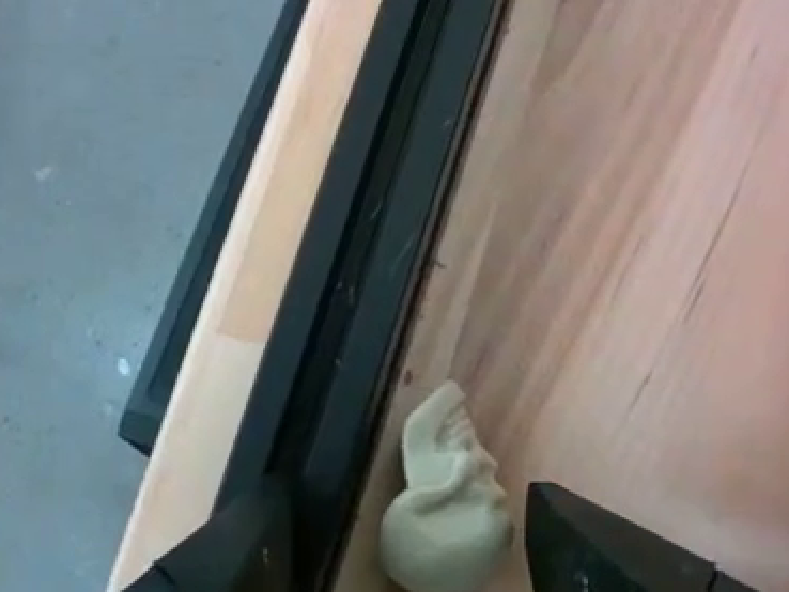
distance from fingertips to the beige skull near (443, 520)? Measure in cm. 0.6
